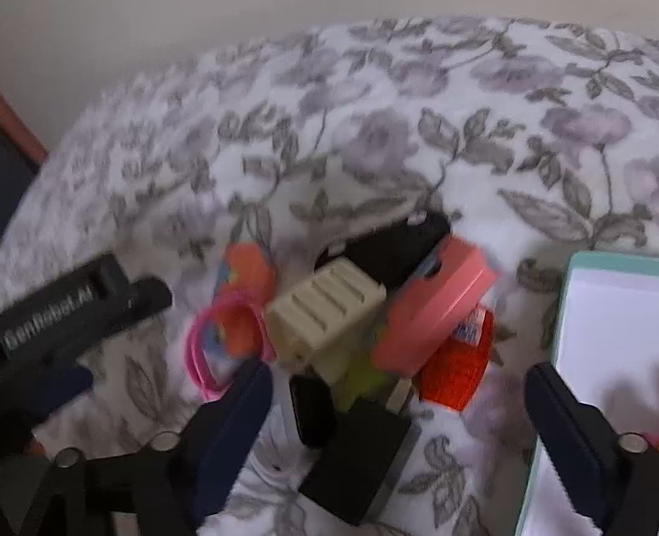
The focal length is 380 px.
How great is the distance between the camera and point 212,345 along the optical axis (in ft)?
0.698

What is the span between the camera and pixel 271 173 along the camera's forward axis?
28.9 cm

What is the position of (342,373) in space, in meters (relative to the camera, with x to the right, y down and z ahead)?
(0.005, 0.054, 0.188)

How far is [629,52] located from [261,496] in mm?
447

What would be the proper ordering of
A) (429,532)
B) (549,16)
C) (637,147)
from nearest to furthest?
(429,532) < (637,147) < (549,16)

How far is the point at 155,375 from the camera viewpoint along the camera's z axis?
243mm

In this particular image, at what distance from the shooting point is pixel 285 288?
0.234m

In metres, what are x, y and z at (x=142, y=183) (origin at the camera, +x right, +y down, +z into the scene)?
(-0.204, -0.087, 0.367)

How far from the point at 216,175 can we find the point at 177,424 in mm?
204

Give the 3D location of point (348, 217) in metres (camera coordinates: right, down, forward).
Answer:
(0.012, -0.032, 0.241)

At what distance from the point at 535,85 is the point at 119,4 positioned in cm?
66.4

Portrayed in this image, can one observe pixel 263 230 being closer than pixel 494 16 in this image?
Yes

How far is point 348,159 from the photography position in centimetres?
26.5

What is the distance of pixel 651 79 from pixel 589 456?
0.320 meters

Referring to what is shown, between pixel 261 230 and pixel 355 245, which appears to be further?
pixel 261 230

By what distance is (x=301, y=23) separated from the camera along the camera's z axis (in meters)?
0.411

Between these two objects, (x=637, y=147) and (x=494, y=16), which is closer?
(x=637, y=147)

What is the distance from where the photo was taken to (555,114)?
0.220m

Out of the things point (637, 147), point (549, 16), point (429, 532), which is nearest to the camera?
point (429, 532)

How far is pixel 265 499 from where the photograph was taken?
17.9 cm

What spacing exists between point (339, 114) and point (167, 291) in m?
0.201

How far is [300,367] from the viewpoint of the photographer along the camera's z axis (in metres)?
0.178

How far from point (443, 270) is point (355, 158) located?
0.435 ft
